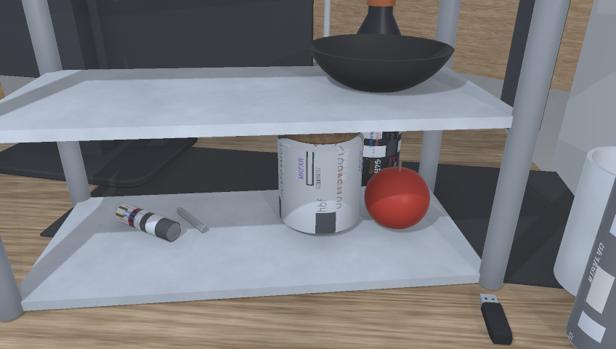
### From this vantage point, how far off is the spot at pixel x=494, y=258?
a. 113.5 cm b. 63.8 cm c. 35.9 cm d. 201.9 cm
c. 35.9 cm

### Say the depth of the USB stick at x=495, y=320.
a. 108.8 cm b. 59.9 cm c. 197.3 cm d. 33.0 cm
d. 33.0 cm

### I want the depth gap: how far behind the bowl at x=379, y=70 is the jar at x=319, y=181?
a. 18.2 cm b. 12.7 cm c. 8.8 cm d. 6.1 cm
d. 6.1 cm

